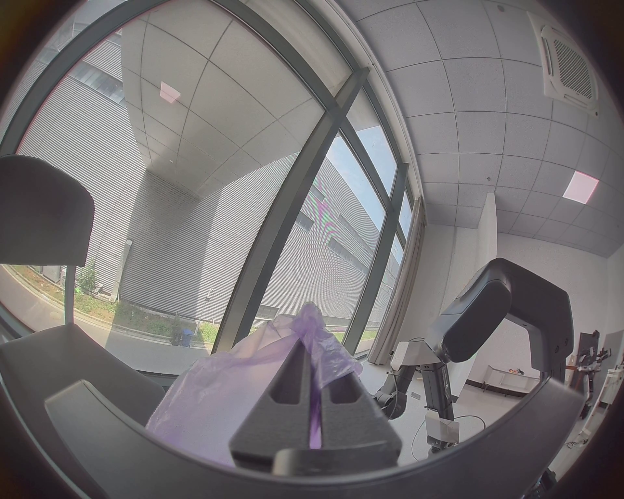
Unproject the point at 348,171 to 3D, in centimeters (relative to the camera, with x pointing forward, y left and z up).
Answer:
(136.4, -32.6, 68.5)

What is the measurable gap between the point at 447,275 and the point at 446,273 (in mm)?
41

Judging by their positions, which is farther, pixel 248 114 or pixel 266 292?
pixel 266 292

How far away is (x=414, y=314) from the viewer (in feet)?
9.464

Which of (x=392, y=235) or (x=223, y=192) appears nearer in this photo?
(x=223, y=192)

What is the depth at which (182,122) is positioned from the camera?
483 millimetres

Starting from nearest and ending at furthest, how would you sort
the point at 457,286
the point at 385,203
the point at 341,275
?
the point at 341,275
the point at 385,203
the point at 457,286

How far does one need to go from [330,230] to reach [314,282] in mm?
413

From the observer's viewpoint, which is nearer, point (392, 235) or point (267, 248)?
point (267, 248)

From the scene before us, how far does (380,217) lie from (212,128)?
6.161 ft

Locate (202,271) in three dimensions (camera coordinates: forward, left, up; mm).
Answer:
(697, 505, -96)

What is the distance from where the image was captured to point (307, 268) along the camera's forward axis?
3.884 feet

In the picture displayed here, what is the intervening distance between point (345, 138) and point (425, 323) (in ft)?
11.101

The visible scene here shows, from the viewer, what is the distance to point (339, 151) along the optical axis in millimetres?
1240

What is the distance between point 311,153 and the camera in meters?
0.891

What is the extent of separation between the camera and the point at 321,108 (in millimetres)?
1010

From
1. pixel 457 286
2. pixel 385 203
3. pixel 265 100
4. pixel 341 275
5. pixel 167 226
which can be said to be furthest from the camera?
pixel 457 286

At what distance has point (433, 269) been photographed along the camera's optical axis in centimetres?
297.6

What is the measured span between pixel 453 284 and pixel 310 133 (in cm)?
361.0

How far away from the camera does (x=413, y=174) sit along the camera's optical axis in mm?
2287

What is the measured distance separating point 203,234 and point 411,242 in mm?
2858

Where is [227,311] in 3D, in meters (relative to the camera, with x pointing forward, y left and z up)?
(0.792, 0.431, -0.318)

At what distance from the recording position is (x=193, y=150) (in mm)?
572
